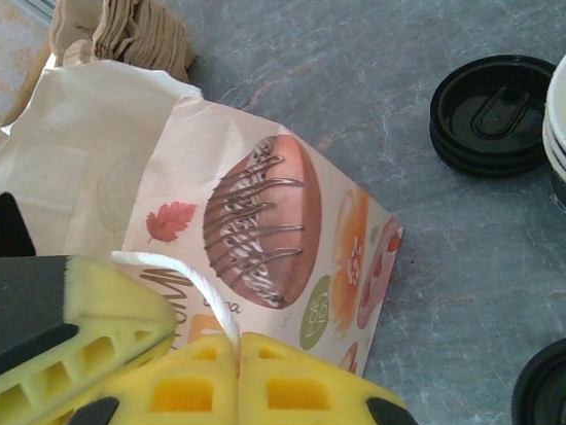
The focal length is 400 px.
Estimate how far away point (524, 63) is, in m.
0.29
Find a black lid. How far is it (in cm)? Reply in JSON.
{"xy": [489, 103], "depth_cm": 30.5}
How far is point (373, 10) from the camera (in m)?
0.42
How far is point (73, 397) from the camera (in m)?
0.11
